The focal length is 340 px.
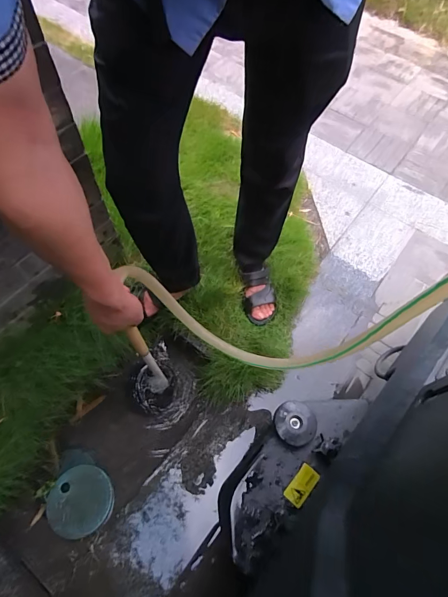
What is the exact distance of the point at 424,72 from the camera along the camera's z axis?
1758 millimetres

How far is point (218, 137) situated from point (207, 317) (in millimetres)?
800

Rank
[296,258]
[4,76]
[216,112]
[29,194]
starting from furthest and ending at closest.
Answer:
[216,112]
[296,258]
[29,194]
[4,76]

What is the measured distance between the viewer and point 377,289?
3.812 ft

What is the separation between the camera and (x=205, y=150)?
135.4 centimetres

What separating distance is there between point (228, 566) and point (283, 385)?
0.446 metres

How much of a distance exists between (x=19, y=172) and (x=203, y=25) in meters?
0.337

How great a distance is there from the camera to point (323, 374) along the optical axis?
100.0cm

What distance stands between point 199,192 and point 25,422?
2.832ft

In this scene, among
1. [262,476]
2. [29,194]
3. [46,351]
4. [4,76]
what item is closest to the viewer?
[4,76]

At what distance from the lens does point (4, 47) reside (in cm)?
21.1

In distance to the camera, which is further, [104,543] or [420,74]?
[420,74]

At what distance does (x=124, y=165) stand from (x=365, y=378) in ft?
2.830

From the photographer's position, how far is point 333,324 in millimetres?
1058

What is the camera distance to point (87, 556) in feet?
2.566

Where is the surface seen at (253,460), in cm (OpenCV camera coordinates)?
(6.5, 36.1, 76.1)

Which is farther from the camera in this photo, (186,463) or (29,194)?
(186,463)

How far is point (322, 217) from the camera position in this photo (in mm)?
1305

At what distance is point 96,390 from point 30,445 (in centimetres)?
19.3

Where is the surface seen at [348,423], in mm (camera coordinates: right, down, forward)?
(289, 290, 793)

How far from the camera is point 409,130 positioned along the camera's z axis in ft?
5.064

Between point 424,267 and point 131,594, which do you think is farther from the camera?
point 424,267

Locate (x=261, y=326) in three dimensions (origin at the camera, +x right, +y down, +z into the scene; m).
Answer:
(0.113, 0.085, 1.031)
